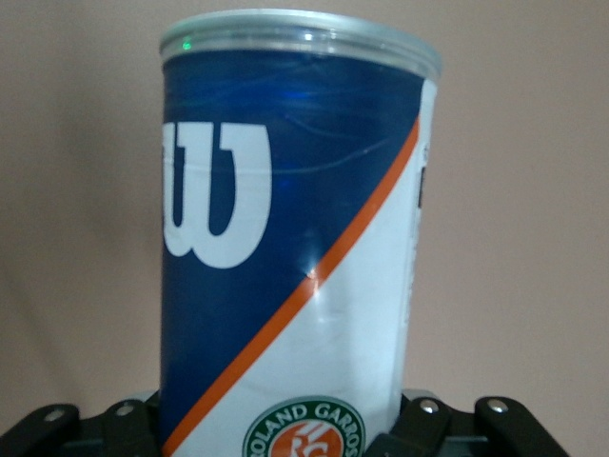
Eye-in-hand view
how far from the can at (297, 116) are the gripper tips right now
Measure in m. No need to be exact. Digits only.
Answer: 0.12
